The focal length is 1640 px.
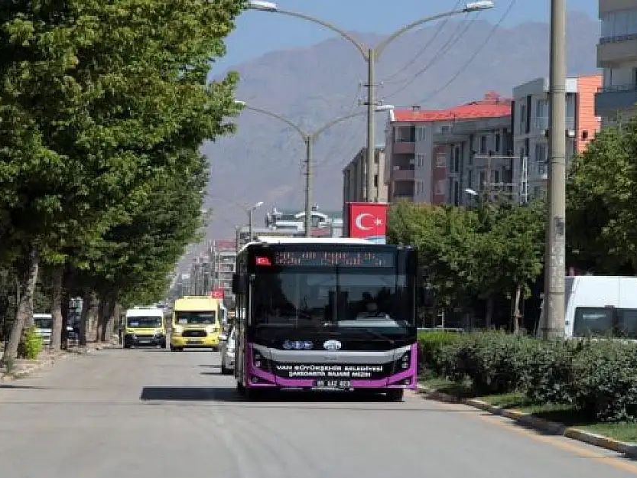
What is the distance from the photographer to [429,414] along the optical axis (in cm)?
2568

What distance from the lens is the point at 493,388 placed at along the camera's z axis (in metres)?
28.6

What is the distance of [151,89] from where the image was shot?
2617 cm

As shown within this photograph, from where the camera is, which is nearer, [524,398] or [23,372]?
[524,398]

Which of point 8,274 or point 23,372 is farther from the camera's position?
point 8,274

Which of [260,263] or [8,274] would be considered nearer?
[260,263]

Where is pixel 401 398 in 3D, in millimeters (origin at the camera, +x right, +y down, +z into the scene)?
(1502, 2894, 29923)

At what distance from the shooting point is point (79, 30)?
1689 centimetres

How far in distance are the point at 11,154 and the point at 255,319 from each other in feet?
16.7

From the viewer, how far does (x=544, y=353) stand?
2414 centimetres

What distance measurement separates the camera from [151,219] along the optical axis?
225 feet

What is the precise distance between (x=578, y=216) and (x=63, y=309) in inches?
1006

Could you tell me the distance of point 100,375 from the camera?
4443 cm

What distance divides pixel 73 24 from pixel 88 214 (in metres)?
18.1

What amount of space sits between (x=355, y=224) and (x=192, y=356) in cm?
2490

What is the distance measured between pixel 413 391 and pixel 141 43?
1488 centimetres

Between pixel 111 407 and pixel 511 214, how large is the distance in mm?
43109

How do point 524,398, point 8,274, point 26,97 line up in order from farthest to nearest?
point 8,274
point 524,398
point 26,97

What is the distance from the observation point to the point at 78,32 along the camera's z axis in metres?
16.9

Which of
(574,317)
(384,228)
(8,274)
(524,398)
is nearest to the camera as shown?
(524,398)

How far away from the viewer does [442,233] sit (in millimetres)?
74491

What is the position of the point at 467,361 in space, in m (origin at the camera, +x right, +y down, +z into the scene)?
(2.70, 2.21, 29.79)

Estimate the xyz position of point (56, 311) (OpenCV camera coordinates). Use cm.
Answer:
(-1040, 288, 6494)
